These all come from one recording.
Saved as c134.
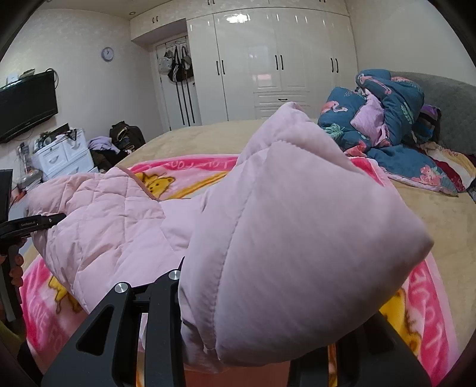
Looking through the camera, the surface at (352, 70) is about 1.8 m away.
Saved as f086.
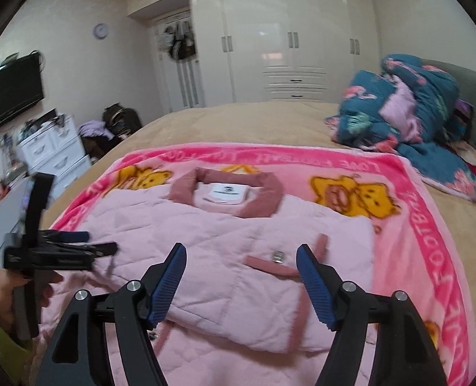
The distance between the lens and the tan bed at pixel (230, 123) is 1.0 m.
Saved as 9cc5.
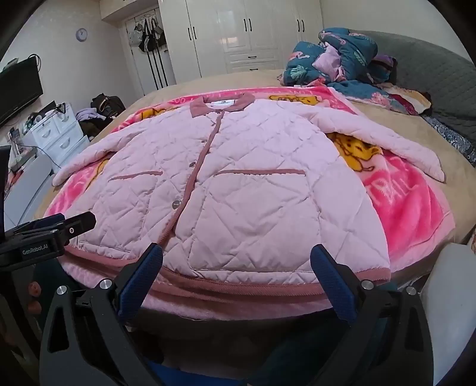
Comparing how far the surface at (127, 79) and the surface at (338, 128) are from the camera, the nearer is the surface at (338, 128).
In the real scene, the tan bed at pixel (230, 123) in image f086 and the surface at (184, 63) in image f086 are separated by 2.5 m, point to point.
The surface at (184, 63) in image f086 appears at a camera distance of 2.6 m.
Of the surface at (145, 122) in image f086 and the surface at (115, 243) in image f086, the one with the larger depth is the surface at (145, 122) in image f086.
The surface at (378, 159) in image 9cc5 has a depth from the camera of 0.3 m.
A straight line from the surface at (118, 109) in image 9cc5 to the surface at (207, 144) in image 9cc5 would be 2.2 m long.
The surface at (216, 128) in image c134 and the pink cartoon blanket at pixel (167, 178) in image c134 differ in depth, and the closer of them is the pink cartoon blanket at pixel (167, 178) in image c134.
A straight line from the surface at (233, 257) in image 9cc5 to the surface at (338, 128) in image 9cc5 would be 0.4 m long.
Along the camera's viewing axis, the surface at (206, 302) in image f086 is 0.2 m out.
